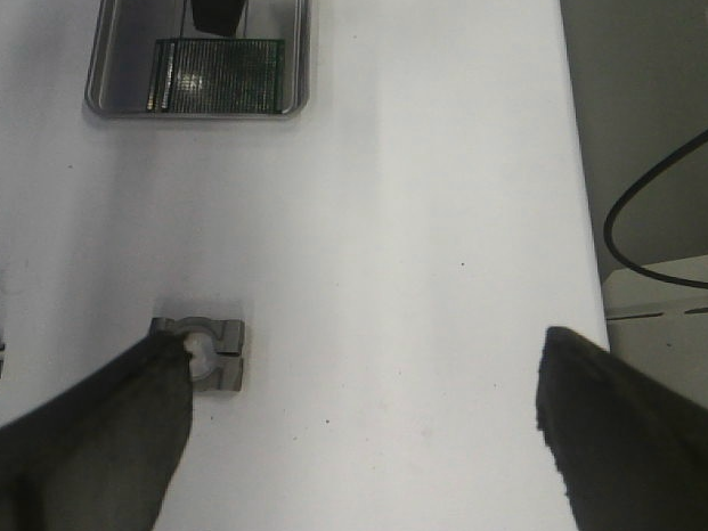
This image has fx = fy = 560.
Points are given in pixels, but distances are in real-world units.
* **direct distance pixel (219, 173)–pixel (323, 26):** 130 mm
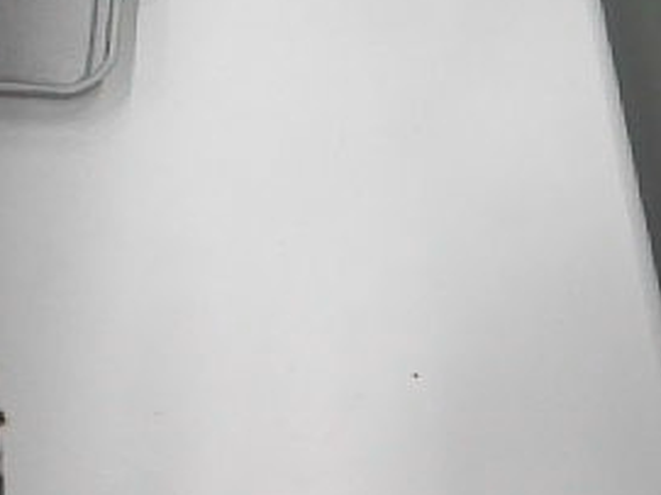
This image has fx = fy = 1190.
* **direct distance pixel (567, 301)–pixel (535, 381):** 31 mm
